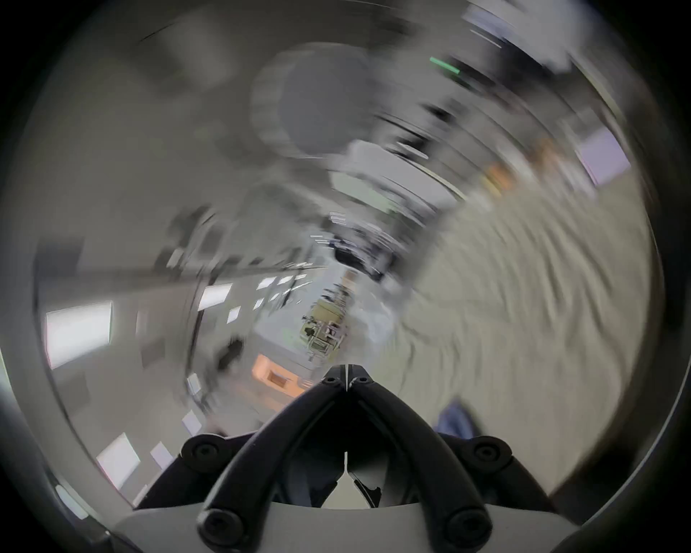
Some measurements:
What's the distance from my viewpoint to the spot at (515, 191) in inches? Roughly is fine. 21 inches.
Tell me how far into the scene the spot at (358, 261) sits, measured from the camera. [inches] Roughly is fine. 183 inches.
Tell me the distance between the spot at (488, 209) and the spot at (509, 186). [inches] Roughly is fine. 5 inches.
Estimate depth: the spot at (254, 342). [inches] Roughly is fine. 279 inches.
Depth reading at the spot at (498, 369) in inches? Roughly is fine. 13 inches.
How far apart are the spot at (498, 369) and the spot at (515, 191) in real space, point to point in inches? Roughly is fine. 24 inches.
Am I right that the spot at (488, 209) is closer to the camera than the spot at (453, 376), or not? No.
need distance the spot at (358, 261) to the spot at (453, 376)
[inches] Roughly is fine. 166 inches.
